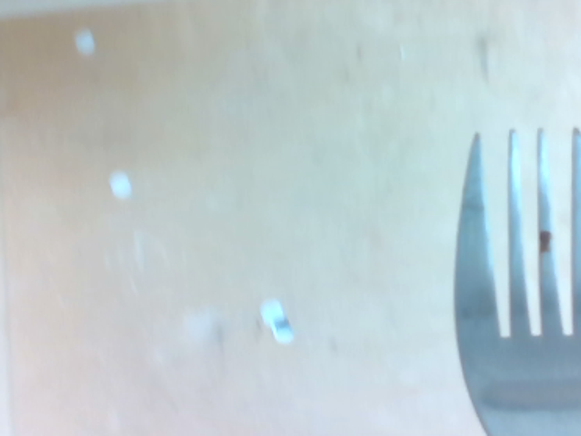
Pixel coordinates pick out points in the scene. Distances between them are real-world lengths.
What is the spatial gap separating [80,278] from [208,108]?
8.9 centimetres

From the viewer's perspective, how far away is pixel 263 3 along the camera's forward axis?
39.9cm

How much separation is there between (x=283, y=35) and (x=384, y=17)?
0.143 feet

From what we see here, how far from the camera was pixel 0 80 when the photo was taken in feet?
1.353

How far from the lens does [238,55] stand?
0.401 m

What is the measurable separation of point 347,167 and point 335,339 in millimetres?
71

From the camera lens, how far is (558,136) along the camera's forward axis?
0.383 meters

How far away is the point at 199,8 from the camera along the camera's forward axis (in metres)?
0.403

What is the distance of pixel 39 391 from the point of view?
0.406 metres

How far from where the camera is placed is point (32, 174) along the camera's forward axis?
41.0 centimetres

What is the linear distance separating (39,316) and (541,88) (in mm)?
229

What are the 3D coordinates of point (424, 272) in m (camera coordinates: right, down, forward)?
(0.055, 0.023, 0.389)

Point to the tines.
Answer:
(517, 252)

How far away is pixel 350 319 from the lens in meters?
0.392

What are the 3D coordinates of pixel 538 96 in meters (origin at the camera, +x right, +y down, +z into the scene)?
(0.102, -0.050, 0.385)
